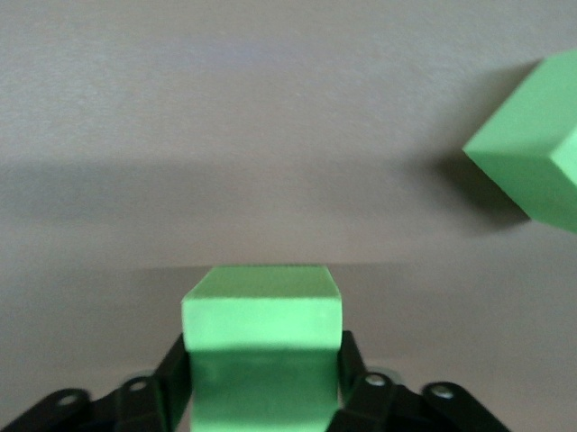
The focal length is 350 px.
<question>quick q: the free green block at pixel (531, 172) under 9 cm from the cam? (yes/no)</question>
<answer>No</answer>
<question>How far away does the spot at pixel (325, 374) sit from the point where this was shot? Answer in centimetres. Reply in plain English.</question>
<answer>Its depth is about 13.3 cm.</answer>
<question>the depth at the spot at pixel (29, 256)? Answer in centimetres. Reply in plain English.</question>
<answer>The depth is 18.7 cm.</answer>
